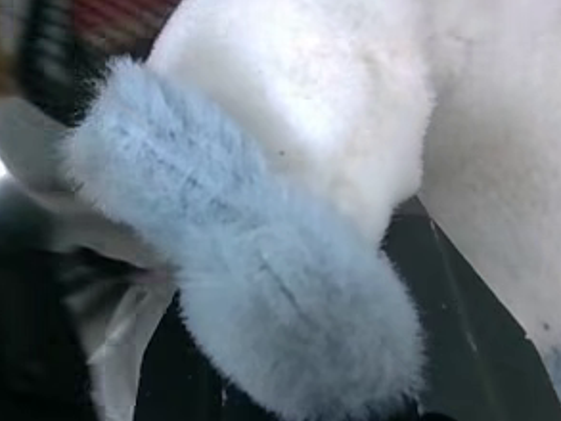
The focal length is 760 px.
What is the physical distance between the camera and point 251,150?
0.063 metres

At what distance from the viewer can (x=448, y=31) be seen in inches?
3.50

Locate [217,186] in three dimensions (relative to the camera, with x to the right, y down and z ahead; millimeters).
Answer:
(-5, -2, 61)

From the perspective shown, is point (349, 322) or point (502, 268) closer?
point (349, 322)

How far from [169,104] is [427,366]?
30mm

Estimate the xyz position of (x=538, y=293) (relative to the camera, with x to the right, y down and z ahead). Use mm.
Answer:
(32, 10, 98)

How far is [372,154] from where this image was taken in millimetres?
69

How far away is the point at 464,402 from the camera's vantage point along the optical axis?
6.2cm

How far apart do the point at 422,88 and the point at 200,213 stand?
30 millimetres

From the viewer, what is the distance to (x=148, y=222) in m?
0.062

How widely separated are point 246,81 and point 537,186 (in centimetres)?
4.5

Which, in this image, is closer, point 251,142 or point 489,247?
point 251,142

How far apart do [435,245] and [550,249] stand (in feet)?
0.094

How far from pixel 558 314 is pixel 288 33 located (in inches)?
2.04

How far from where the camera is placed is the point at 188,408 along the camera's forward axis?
0.198 feet

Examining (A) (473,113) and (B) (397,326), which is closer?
(B) (397,326)

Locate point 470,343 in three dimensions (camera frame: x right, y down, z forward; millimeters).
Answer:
(16, 11, 66)

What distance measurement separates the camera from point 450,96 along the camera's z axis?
0.091 m

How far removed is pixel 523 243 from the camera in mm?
97

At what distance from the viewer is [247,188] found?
0.061 m
